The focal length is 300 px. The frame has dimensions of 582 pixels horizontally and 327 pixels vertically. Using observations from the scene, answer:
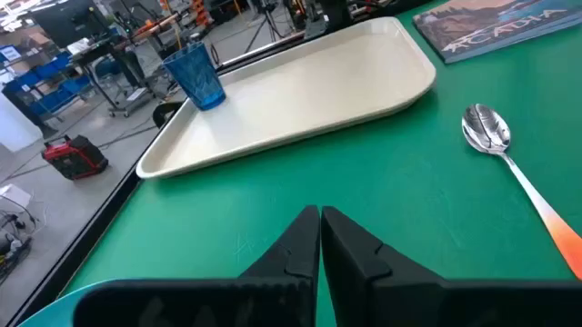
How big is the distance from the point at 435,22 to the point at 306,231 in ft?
1.768

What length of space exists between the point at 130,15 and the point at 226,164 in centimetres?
545.8

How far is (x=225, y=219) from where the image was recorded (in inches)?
12.63

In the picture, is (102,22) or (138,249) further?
(102,22)

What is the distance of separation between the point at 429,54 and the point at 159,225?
44.1cm

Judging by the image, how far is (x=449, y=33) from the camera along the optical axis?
44.0 centimetres

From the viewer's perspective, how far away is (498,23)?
401mm

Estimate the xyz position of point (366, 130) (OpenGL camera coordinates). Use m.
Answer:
(0.084, 0.042, -0.343)

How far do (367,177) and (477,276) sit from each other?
125 mm

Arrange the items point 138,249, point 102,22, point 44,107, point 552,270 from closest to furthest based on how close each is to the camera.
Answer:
point 552,270, point 138,249, point 102,22, point 44,107

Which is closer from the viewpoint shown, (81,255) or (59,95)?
(81,255)

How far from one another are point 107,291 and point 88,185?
12.289 feet

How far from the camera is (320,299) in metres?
0.214

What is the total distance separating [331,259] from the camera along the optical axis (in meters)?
0.088

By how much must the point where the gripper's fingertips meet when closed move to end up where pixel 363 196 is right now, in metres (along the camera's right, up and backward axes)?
(0.054, -0.009, -0.160)

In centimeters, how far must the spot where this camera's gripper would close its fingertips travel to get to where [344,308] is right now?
3.8

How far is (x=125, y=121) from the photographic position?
4.367 meters

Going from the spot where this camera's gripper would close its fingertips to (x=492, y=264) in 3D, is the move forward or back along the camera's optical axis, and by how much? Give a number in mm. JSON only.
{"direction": "forward", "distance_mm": 76}

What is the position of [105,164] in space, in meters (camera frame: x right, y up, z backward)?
(-2.098, 0.018, -3.256)

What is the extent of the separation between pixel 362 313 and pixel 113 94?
609.4 cm

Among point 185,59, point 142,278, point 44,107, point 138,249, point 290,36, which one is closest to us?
point 142,278

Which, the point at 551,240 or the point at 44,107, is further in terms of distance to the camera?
the point at 44,107

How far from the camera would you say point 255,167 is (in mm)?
373

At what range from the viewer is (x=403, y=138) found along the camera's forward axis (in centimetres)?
30.7

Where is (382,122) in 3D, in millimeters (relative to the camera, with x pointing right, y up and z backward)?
(103, 51, -341)

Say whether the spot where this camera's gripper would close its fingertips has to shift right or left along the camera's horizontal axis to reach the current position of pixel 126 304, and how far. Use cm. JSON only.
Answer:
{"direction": "left", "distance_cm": 3.0}

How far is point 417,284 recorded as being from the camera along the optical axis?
4.2 centimetres
